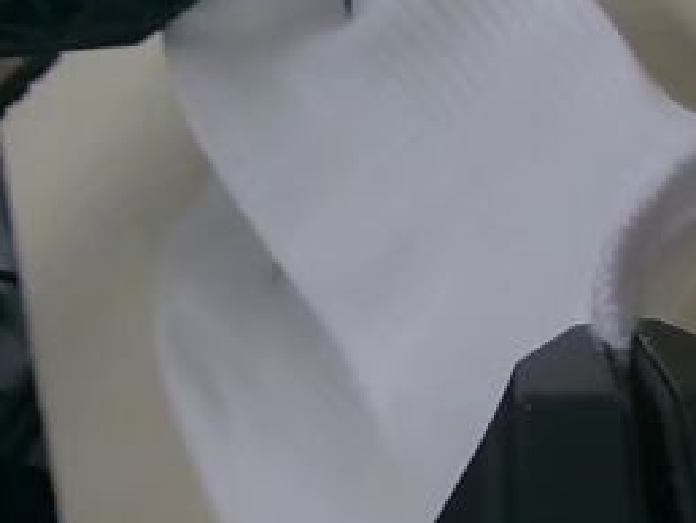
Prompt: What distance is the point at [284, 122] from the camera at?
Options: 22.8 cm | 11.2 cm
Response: 22.8 cm

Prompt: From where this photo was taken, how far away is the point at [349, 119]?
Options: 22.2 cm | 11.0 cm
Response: 22.2 cm

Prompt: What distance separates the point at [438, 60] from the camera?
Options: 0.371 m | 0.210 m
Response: 0.210 m

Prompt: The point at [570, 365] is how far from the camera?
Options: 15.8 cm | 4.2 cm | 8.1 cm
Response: 8.1 cm

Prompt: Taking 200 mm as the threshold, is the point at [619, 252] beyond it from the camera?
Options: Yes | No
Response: No

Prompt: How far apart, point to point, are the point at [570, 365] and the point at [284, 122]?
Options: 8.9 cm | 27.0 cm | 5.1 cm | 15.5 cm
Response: 15.5 cm

